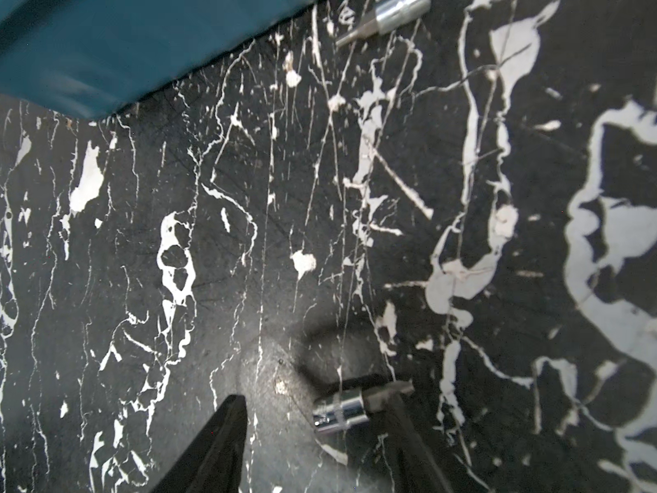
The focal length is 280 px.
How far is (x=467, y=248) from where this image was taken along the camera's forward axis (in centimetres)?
9.6

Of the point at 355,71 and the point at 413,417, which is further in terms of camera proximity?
the point at 355,71

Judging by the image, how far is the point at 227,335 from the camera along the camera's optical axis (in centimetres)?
12.6

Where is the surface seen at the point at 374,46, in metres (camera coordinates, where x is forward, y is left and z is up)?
(0.108, -0.018, 0.072)

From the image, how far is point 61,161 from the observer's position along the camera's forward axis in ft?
0.56

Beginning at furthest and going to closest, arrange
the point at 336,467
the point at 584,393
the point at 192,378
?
the point at 192,378
the point at 336,467
the point at 584,393

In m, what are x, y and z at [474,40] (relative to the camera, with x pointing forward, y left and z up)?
(0.098, -0.050, 0.066)

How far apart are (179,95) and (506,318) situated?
0.17 metres

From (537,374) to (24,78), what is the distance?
21.5 centimetres

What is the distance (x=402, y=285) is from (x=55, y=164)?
223 mm

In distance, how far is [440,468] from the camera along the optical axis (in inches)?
2.67

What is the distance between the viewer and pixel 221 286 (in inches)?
5.02

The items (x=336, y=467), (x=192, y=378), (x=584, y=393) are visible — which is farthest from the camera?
(x=192, y=378)

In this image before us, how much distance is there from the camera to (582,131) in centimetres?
8.8

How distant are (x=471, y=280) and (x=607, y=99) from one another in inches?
2.46

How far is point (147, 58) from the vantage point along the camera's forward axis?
0.12 metres

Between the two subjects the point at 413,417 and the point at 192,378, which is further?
the point at 192,378

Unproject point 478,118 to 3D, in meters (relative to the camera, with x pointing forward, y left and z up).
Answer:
(0.096, -0.051, 0.040)

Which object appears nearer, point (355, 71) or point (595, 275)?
point (595, 275)

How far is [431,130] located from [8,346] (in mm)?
293

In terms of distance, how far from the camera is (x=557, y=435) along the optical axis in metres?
0.09

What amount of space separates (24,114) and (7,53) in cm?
13.4

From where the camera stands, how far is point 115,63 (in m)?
0.11
